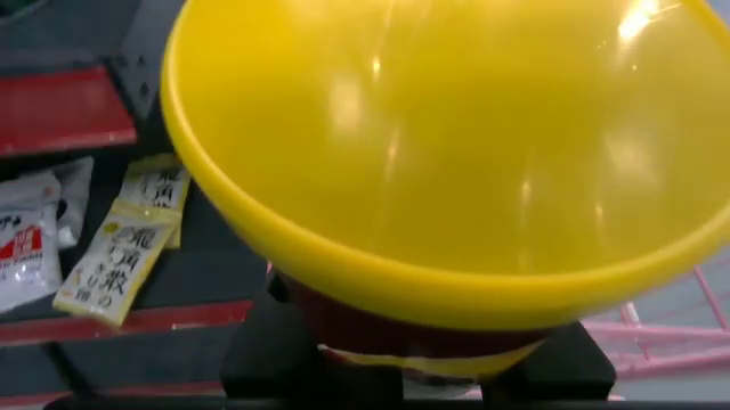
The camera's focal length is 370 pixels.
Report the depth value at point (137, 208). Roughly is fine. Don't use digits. Twenty-five inches
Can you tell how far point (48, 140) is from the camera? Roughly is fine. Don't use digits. Nine inches
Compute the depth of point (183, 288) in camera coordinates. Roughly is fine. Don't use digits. Twenty-two inches
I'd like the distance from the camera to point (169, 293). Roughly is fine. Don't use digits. Twenty-two inches
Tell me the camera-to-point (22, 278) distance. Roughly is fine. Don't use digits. Twenty-three inches
